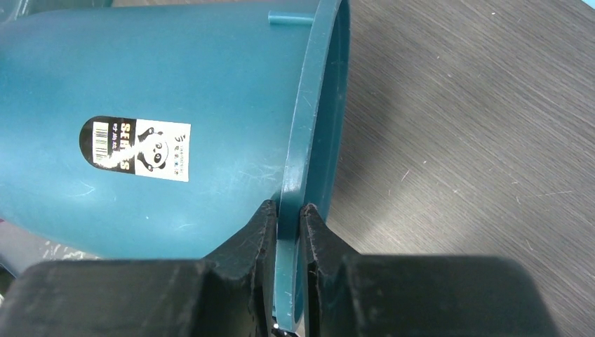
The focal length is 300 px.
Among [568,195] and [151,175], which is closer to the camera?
[151,175]

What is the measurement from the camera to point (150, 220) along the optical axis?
161 mm

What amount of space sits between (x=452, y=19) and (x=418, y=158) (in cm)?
14.1

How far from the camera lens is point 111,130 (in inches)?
6.19

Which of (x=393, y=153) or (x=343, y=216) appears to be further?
(x=343, y=216)

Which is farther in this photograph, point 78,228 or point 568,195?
point 568,195

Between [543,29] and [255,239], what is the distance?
333mm

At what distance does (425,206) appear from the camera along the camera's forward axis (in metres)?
0.335

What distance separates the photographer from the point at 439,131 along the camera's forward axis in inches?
12.49

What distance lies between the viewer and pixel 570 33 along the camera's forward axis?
10.51 inches

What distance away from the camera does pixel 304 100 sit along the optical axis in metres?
0.134

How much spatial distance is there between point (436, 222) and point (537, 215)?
9.3cm

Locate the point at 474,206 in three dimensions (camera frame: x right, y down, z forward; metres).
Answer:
(0.191, 0.036, 0.318)

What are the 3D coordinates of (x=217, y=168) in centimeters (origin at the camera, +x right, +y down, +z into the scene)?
(-3.7, -0.2, 14.7)

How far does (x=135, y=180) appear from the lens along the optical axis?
0.158m

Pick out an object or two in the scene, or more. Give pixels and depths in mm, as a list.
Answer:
- container [176,84]: 152 mm

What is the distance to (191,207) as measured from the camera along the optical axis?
153 mm
